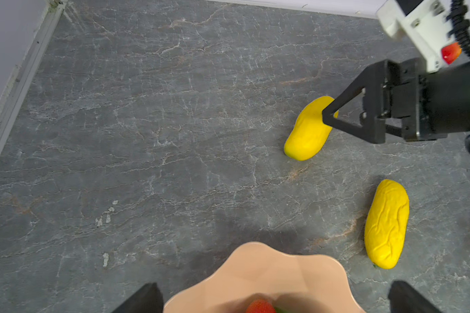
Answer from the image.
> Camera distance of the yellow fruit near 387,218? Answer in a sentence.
Seen from the camera, the yellow fruit near 387,218 lies at a depth of 310 millimeters.
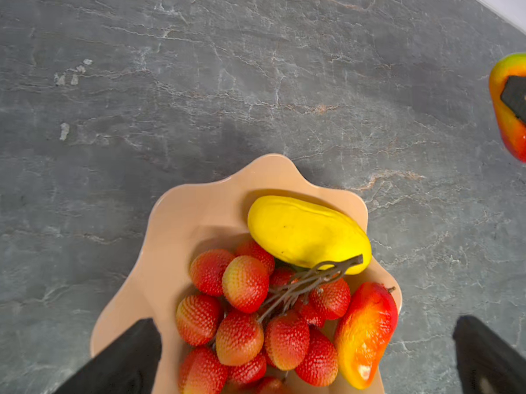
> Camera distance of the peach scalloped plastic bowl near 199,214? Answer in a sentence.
Seen from the camera, the peach scalloped plastic bowl near 199,214 lies at a depth of 262 millimeters.
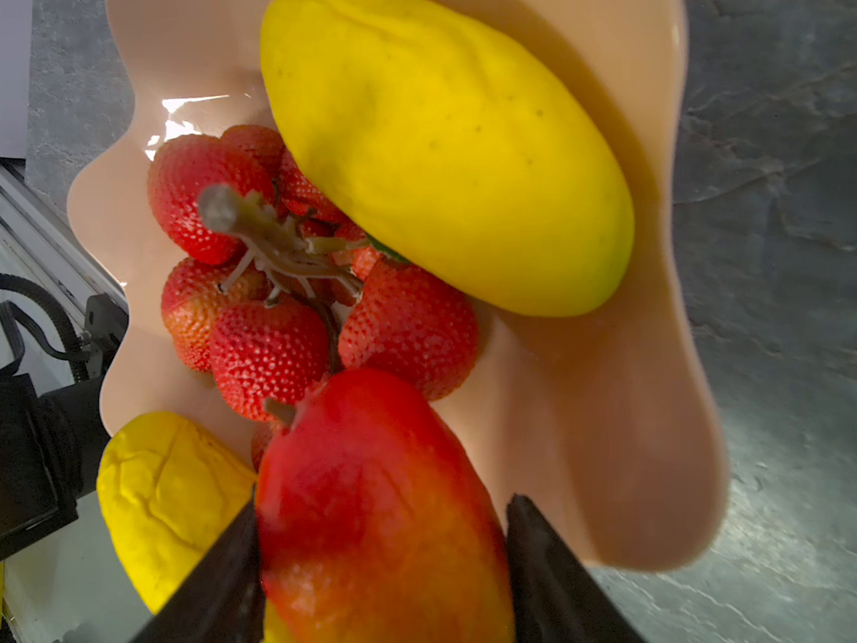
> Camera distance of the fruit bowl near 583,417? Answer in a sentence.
Seen from the camera, the fruit bowl near 583,417 lies at a depth of 114 millimeters.
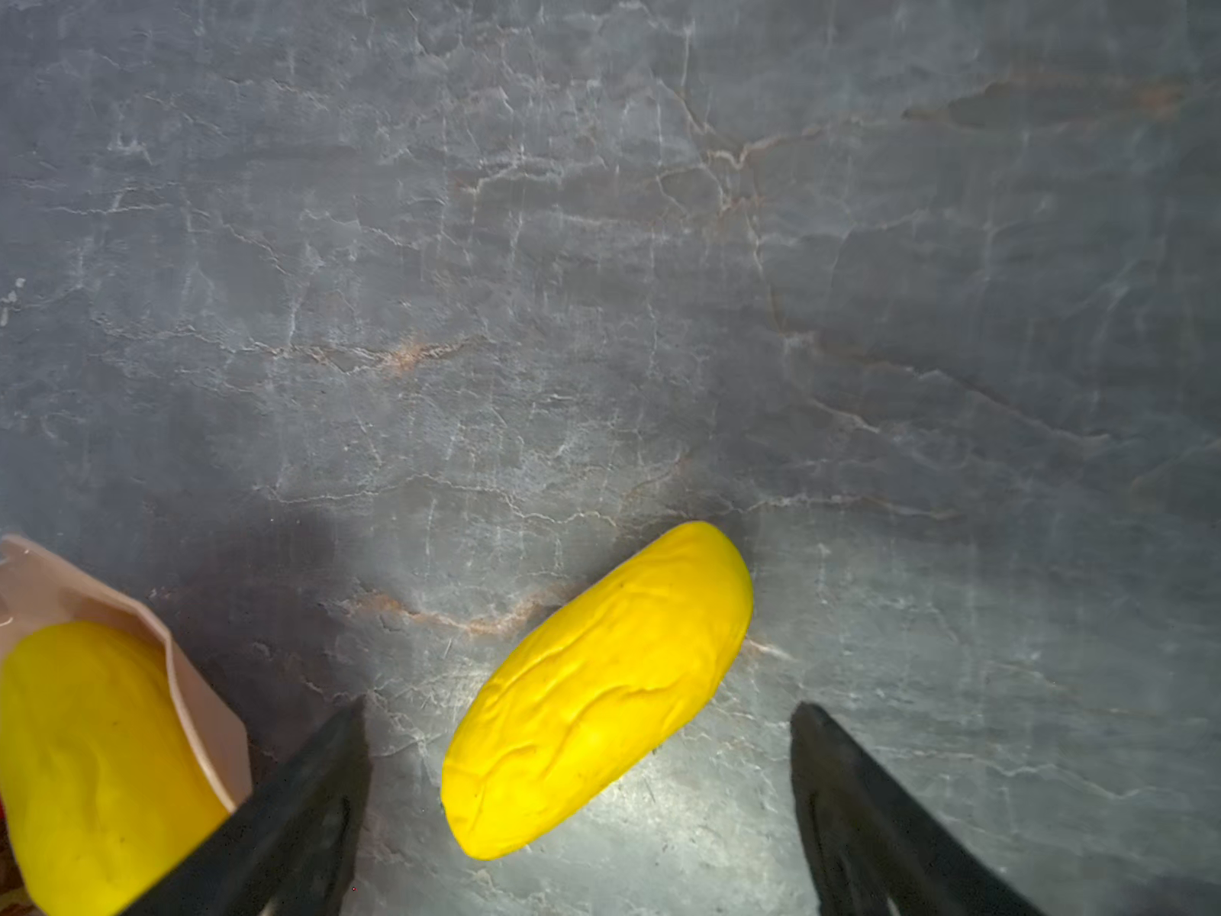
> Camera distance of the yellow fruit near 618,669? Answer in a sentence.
Seen from the camera, the yellow fruit near 618,669 lies at a depth of 151 millimeters.
